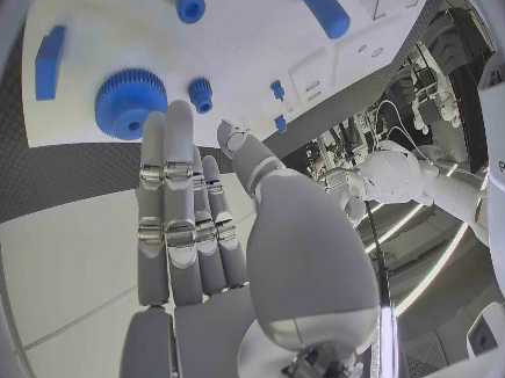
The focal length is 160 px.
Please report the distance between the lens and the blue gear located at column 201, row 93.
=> 120 mm.
